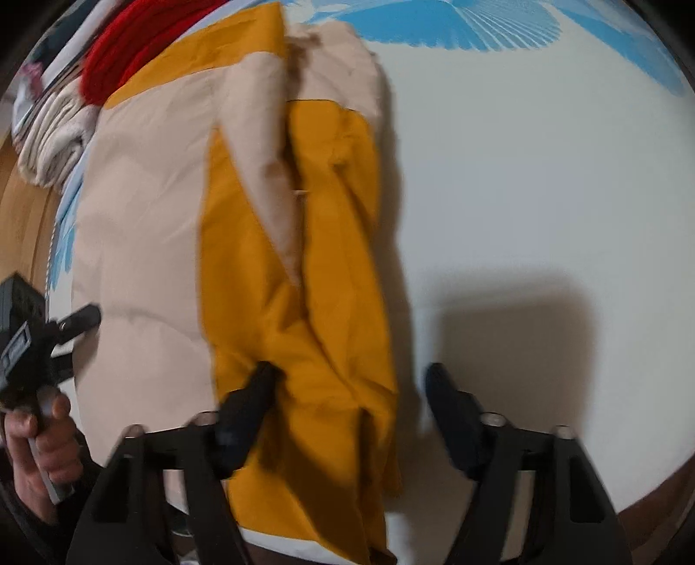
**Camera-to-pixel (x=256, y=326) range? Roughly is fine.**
4 in

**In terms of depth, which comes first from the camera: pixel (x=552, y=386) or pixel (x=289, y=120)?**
pixel (x=552, y=386)

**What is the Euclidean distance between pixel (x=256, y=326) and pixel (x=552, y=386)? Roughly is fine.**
5 in

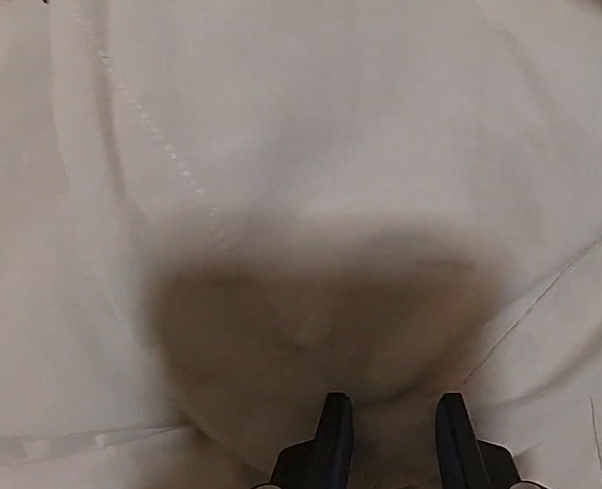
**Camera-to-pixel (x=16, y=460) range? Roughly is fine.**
5 in

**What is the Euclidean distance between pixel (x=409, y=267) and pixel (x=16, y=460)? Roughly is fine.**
6 in

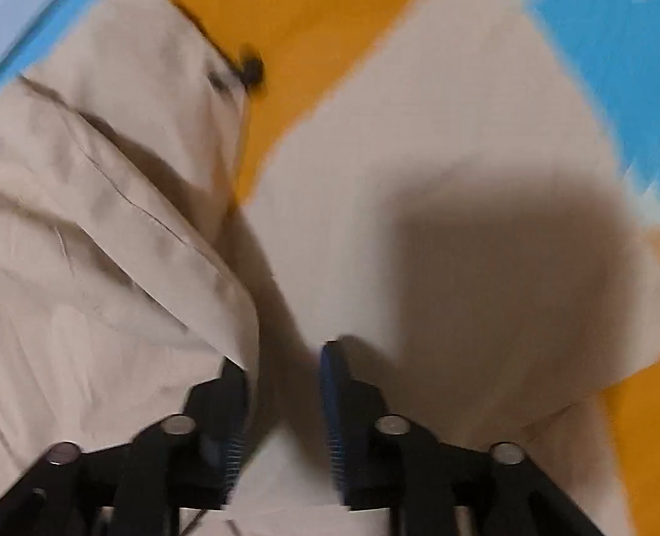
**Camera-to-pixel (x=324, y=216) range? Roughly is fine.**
5 in

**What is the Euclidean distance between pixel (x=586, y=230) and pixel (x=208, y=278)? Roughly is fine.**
5 in

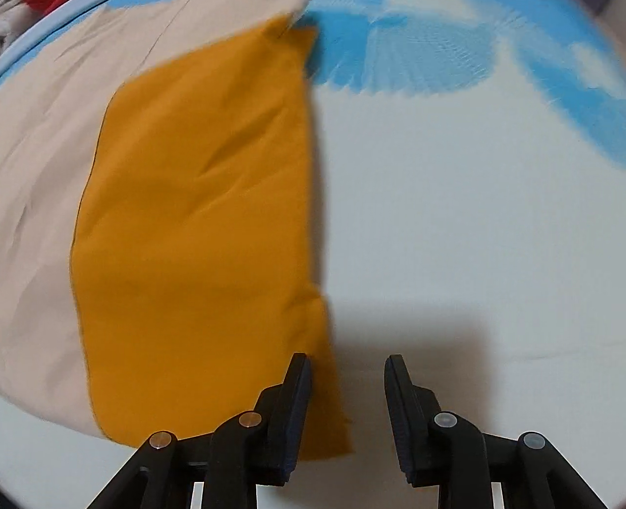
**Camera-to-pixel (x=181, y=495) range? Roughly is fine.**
2 in

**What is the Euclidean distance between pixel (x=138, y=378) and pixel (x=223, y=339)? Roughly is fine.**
2 in

